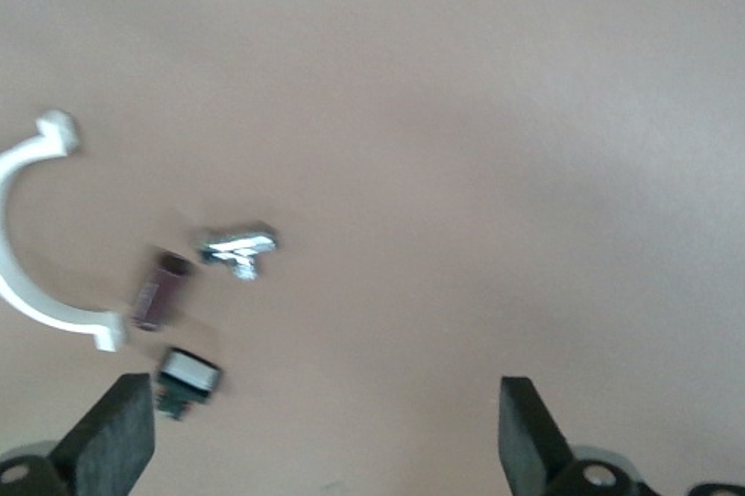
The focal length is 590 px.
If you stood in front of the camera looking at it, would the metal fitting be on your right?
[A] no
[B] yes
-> [B]
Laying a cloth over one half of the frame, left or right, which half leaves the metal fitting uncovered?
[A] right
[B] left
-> [A]
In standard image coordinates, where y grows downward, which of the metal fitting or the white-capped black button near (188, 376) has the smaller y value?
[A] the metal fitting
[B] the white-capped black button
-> [A]
